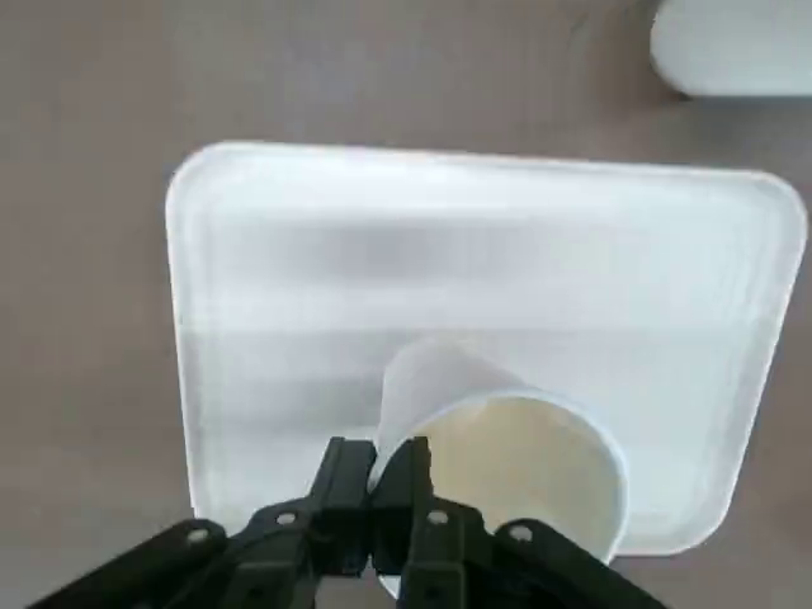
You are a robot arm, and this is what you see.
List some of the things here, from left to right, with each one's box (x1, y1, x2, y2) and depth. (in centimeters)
- white tray: [166, 143, 806, 554]; 25.0 cm
- white rounded object: [651, 0, 812, 96]; 22.0 cm

